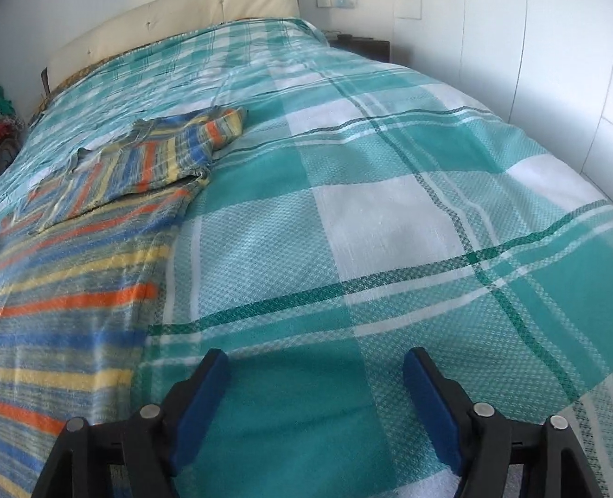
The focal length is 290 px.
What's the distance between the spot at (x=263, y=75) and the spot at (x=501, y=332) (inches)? Looks like 21.7 inches.
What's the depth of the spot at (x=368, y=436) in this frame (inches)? 3.4 inches from the camera.
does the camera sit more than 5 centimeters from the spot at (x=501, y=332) yes
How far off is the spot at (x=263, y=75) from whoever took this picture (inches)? About 18.6 inches from the camera.
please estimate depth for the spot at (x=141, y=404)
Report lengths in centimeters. Around 9.7 centimeters.
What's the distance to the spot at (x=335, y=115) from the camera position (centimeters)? Estimated at 25.9 centimeters.
